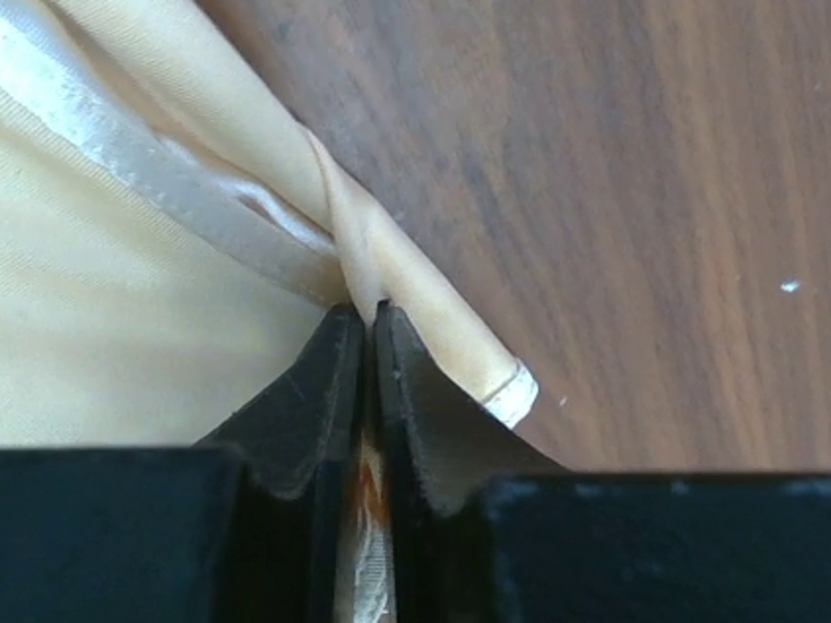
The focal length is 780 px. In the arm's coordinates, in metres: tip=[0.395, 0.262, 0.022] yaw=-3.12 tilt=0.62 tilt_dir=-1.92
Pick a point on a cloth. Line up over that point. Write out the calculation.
Cloth: at (34, 221)
Where the gripper would land: (358, 304)
Offset right in the picture: about -0.056 m
Offset up in the picture: about 0.025 m
Picture right, in the arm's axes = (cos(yaw), sin(yaw)) = (cos(-3.12), sin(-3.12)) = (-1.000, -0.022)
Picture up, in the arm's axes = (-sin(yaw), cos(yaw)) = (0.022, -1.000)
Move = offset right * picture right + offset up * picture up = -0.056 * (-1.000, -0.022) + 0.025 * (0.022, -1.000) = (0.057, -0.024) m
Goal = tip + move = (0.395, 0.262) + (0.057, -0.024) = (0.452, 0.238) m
Length of the move = sqrt(0.057^2 + (-0.024)^2) = 0.062 m
Lined up to begin with (within 0.02 m)? 0.062 >= 0.02, so no
